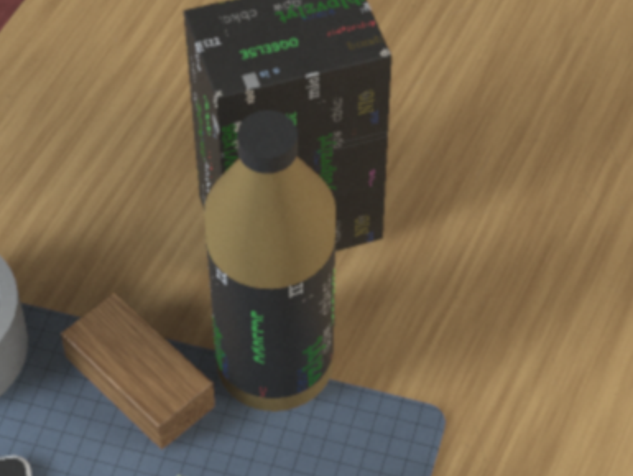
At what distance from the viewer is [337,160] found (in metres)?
1.07

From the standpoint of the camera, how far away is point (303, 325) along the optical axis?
101.3 cm

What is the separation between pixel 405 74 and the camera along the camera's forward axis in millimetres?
1228

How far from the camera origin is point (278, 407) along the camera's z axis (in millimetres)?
1077

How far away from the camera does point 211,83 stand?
39.23 inches

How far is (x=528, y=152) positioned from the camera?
119.1 centimetres

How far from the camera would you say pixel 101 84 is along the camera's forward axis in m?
1.22

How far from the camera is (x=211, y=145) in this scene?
105.6 cm

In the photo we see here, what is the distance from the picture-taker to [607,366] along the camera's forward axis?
109.9cm
